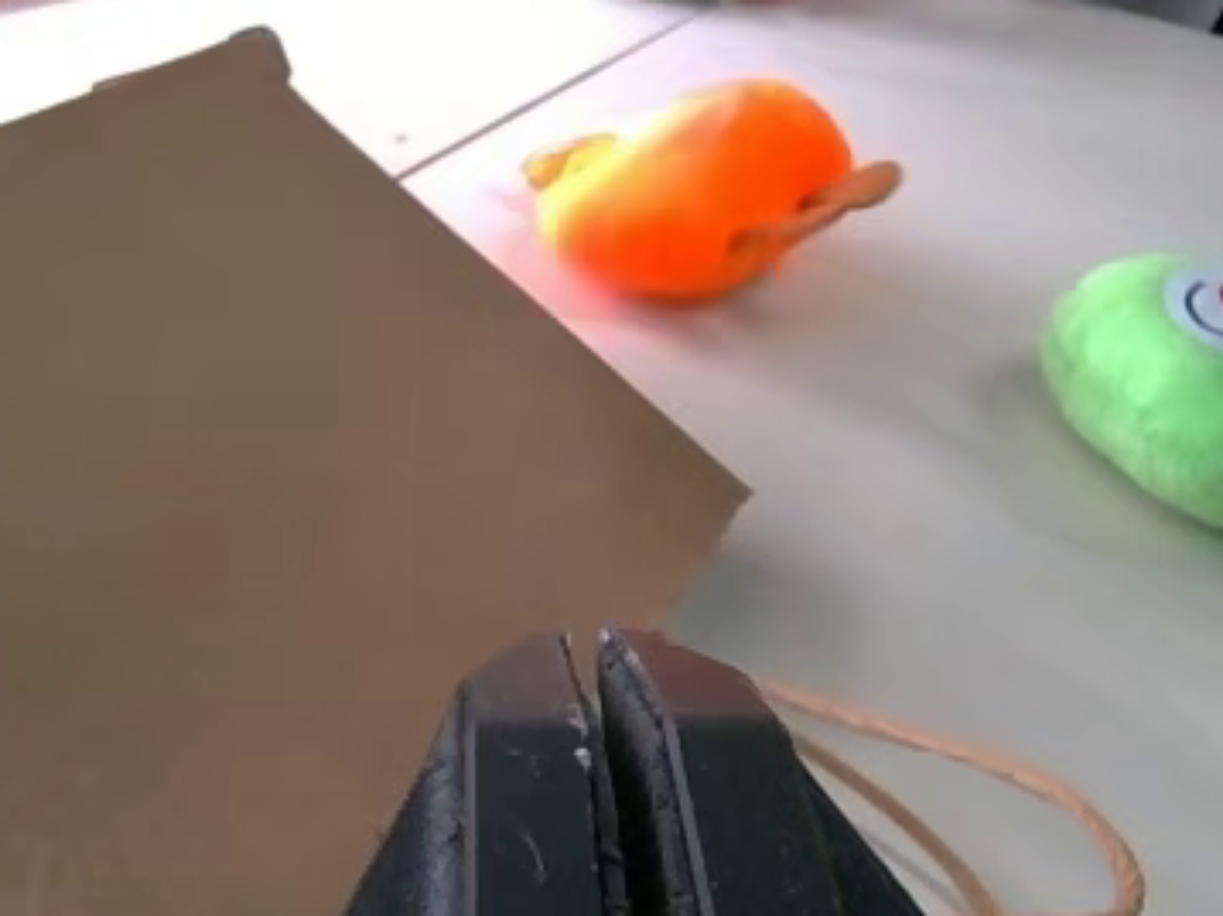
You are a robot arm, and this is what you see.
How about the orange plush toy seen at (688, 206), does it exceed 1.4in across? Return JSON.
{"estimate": true}

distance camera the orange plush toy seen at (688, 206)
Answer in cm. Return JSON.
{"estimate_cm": 36.0}

